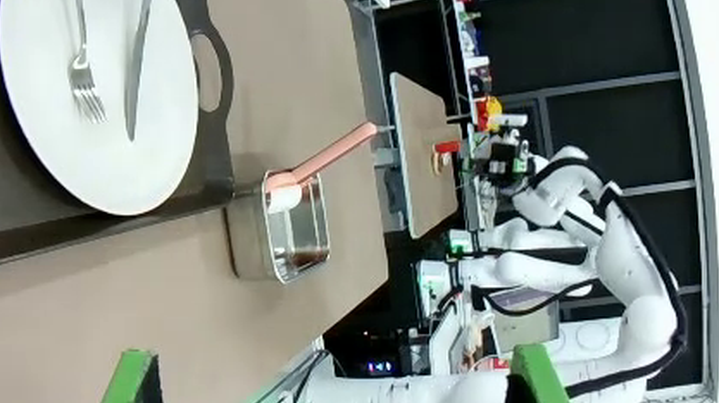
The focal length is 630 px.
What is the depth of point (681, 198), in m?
4.28
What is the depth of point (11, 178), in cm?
39.5
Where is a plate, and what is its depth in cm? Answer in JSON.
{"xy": [116, 174], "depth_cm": 48.4}
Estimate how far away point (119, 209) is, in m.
0.47
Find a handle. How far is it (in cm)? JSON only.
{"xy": [366, 131], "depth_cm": 70.5}
